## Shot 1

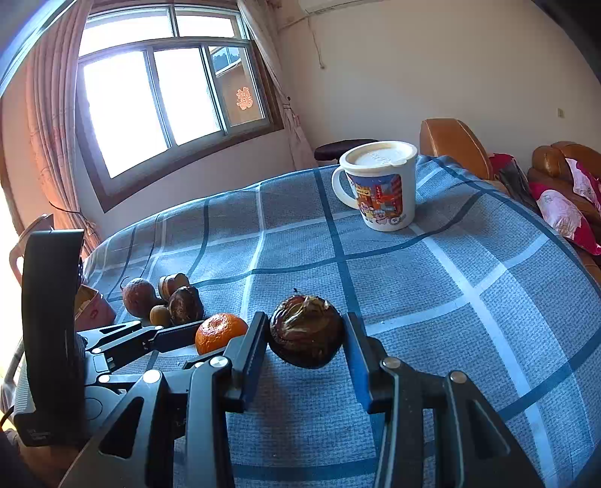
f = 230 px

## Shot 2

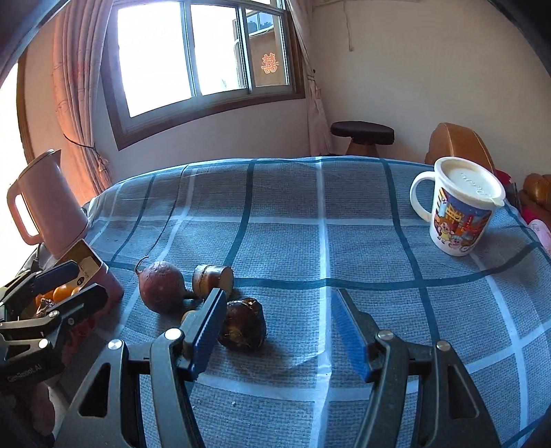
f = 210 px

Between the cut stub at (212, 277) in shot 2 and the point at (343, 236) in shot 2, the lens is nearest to the cut stub at (212, 277) in shot 2.
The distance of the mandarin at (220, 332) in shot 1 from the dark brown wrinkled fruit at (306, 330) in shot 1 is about 88 millimetres.
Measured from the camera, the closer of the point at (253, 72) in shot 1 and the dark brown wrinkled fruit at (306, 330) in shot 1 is the dark brown wrinkled fruit at (306, 330) in shot 1.
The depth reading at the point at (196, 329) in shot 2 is 78 millimetres.
